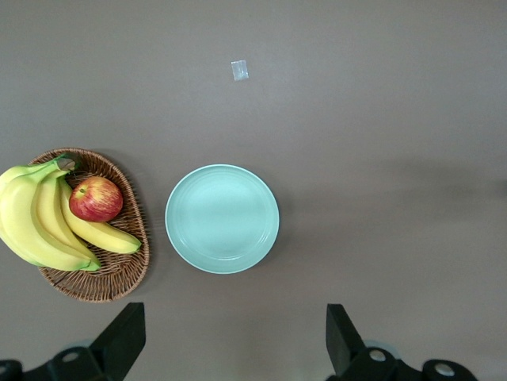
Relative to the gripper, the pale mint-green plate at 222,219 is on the left.
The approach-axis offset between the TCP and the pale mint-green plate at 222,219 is 39 centimetres.
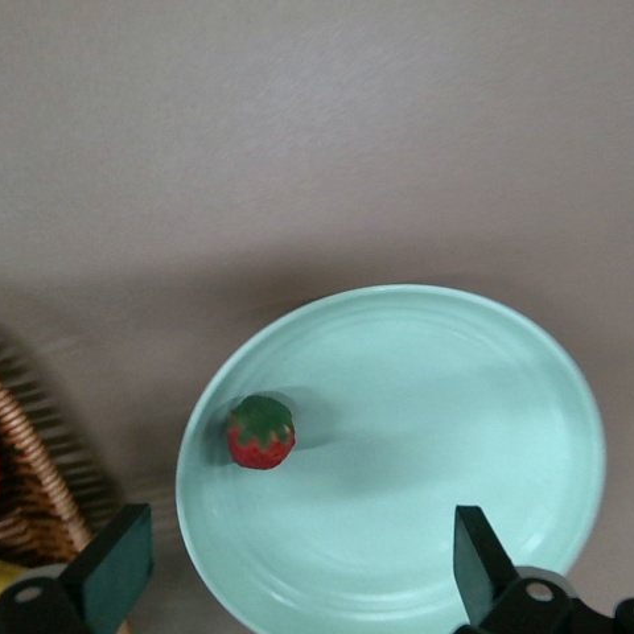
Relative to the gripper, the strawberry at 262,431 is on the left.
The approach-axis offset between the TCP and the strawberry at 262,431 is 6 centimetres.
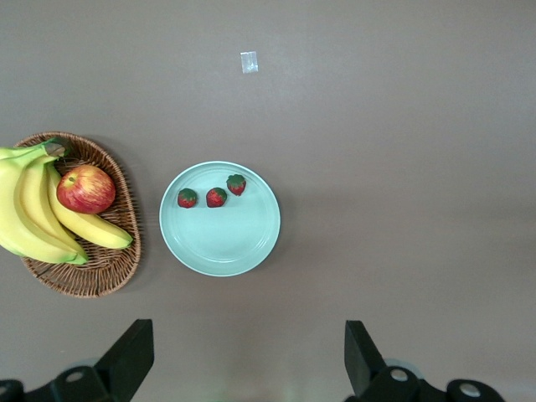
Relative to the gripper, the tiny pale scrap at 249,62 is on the left.
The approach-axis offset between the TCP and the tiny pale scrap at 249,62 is 36 centimetres.
